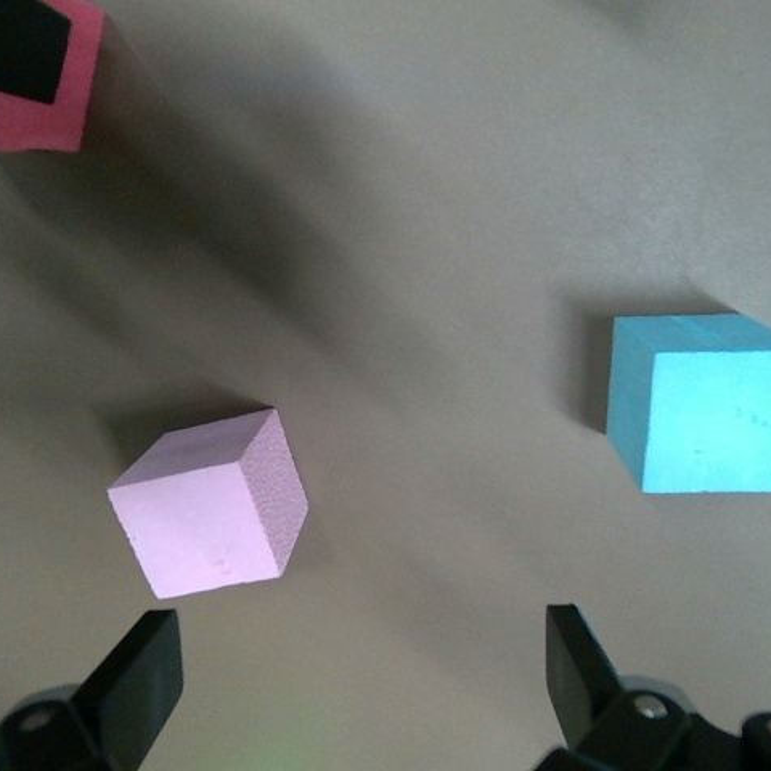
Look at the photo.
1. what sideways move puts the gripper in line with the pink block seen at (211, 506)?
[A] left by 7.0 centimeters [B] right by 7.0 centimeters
A
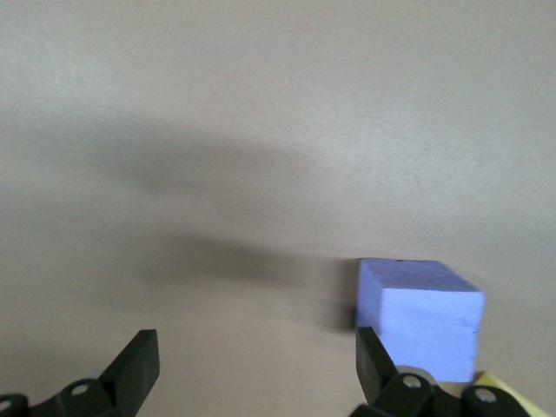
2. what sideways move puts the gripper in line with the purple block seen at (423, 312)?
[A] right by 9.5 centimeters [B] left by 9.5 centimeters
A
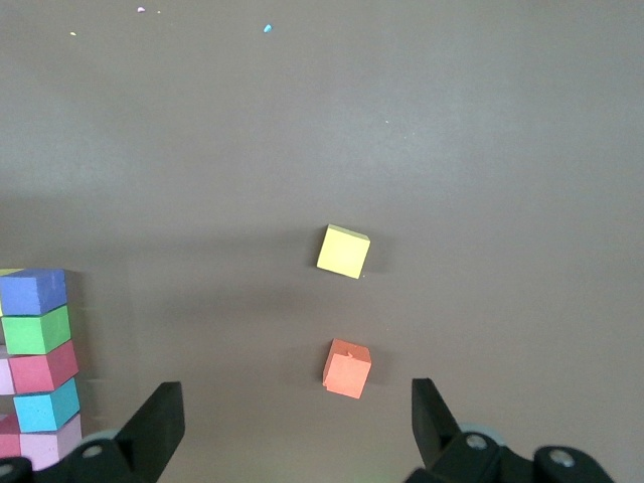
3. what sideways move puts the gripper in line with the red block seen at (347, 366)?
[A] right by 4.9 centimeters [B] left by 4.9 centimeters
A
